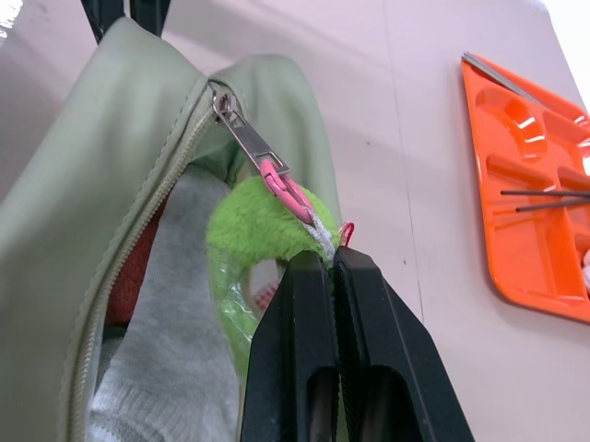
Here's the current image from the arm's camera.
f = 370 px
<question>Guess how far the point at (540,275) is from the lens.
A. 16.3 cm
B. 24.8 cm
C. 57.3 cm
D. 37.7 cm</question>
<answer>D</answer>
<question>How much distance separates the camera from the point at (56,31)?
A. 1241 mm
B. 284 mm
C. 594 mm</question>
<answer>B</answer>
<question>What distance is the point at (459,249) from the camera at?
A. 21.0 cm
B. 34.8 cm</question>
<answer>B</answer>
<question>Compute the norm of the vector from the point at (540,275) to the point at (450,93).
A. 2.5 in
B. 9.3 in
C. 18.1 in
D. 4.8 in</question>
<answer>B</answer>
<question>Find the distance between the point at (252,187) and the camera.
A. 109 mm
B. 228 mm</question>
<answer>A</answer>
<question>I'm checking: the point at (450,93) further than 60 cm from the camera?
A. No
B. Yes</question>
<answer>A</answer>
